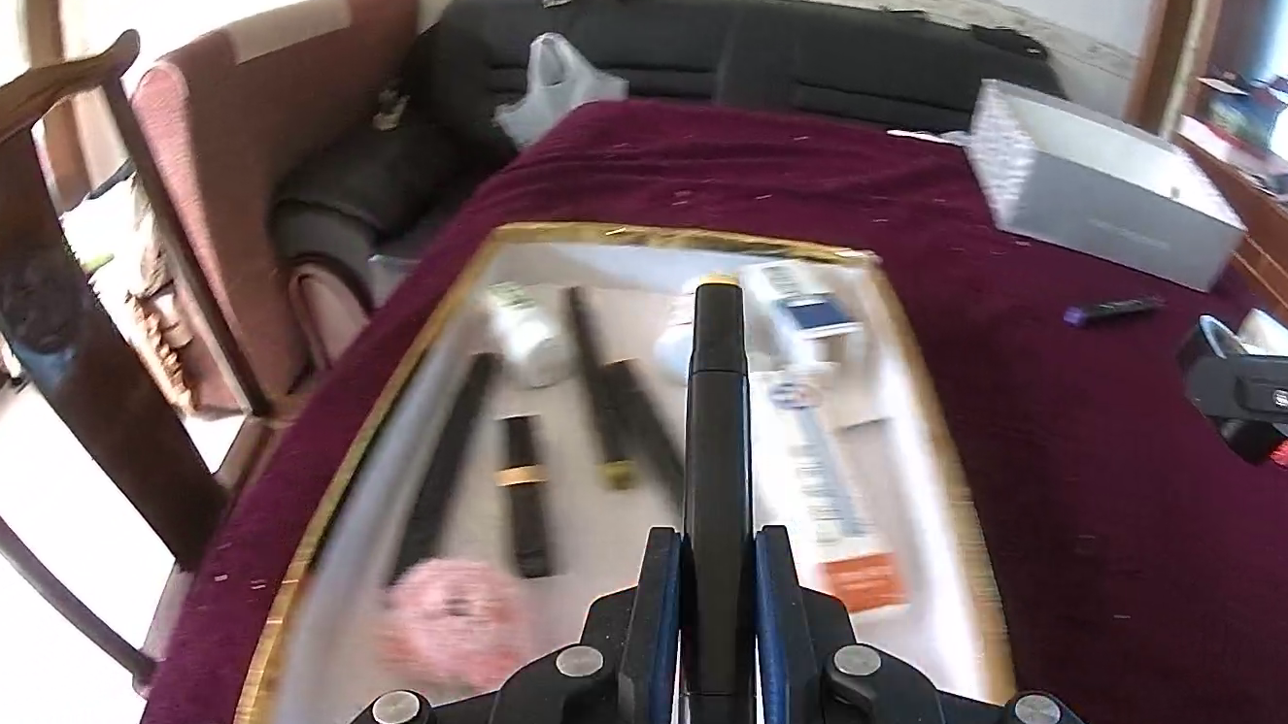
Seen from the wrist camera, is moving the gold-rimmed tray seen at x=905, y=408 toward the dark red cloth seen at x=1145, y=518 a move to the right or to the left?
right

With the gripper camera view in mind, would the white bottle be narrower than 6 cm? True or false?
true

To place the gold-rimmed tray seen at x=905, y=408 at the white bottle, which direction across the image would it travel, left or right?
left

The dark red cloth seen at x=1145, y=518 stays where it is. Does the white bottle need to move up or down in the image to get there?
down

